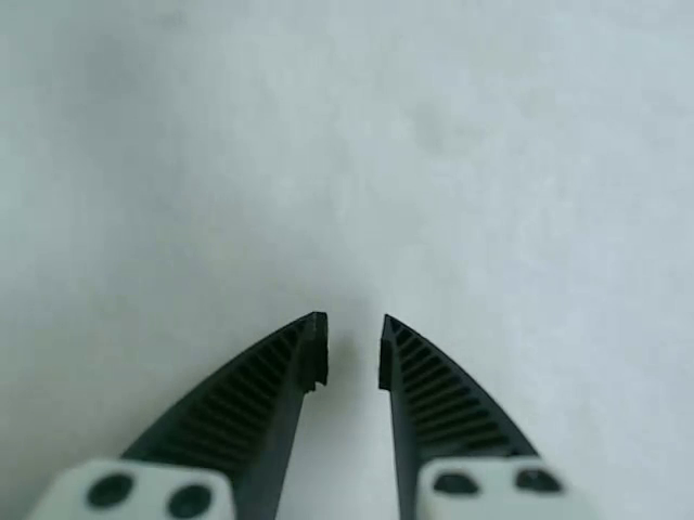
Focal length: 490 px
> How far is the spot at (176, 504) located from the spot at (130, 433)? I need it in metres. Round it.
0.08 metres
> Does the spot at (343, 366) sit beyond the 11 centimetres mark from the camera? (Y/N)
Y
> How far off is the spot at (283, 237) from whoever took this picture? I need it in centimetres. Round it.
15 centimetres
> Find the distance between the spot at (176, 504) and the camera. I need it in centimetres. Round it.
7 centimetres
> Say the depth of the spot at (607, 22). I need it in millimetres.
149 millimetres
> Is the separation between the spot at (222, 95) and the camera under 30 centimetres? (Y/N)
Y
